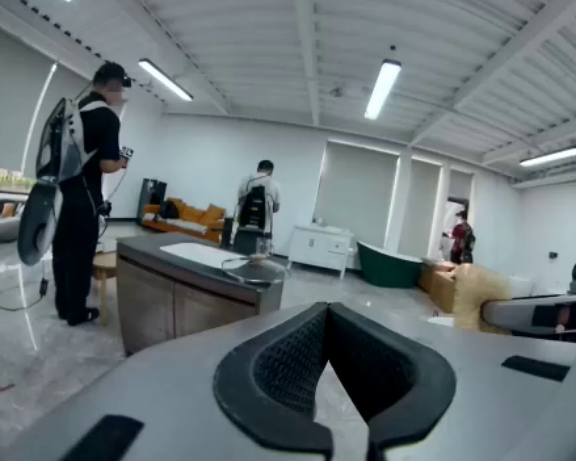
Is the surface at (235, 280) less than 40 cm away from where the picture was taken? Reply YES or NO.
NO
distance from camera to the lid at (253, 264)? Measure in centimetres.
95 cm
Estimate the camera's range to the surface at (463, 65). Measure in centimetres.
113 cm
I'd like the distance from the camera to the surface at (169, 55). Measure in centimetres.
196 cm
